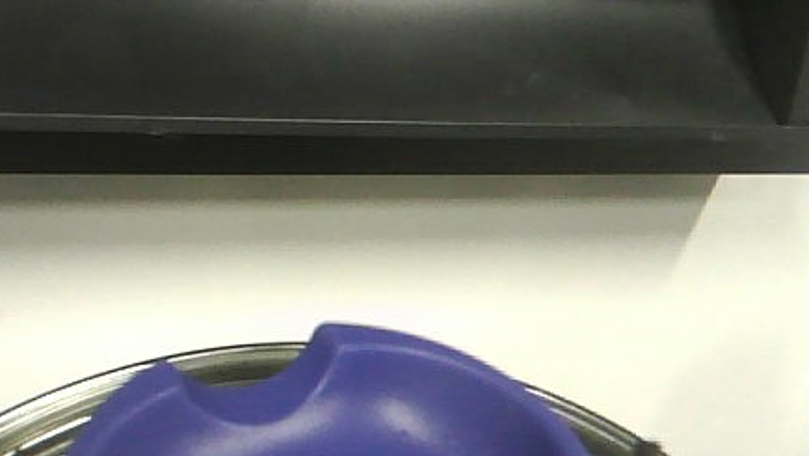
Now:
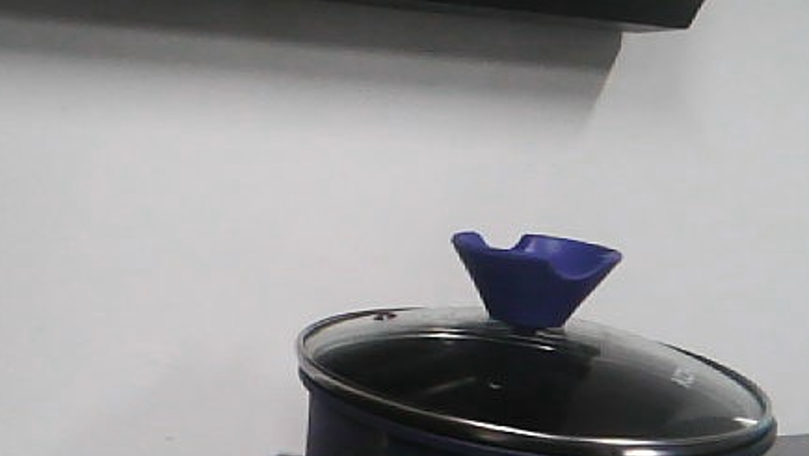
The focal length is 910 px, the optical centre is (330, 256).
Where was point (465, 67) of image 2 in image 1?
[528, 216]
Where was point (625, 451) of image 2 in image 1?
out of view
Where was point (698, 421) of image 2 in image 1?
out of view
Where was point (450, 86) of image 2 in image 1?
[509, 240]
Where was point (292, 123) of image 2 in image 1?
[308, 303]
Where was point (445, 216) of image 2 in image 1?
hidden
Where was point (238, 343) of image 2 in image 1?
out of view
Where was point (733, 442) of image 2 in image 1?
out of view
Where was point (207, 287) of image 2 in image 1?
out of view
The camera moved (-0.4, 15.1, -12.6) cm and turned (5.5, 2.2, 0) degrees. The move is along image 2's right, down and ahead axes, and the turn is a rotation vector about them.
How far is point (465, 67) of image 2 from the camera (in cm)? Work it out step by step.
Match in image 1: (528, 216)
Lens distortion: small
With the camera's turn undone = (528, 216) rotated by (-5.5, -2.2, 0) degrees = (492, 303)
Disparity in y = 303 − 67 = 236 px
Pixels from centre = 303 − 256 = 47 px
Depth = (focal length × move down − pixels from centre × move ahead) ÷ disparity = (910 × 15.1 − 47 × (-12.6)) ÷ 236 = (13741 − (-592.2)) ÷ 236 = 14333.2 ÷ 236 = 60.7 cm
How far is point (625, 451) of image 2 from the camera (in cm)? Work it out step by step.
Match in image 1: out of view, so can't triangulate
Depth ≈ 25.8 cm
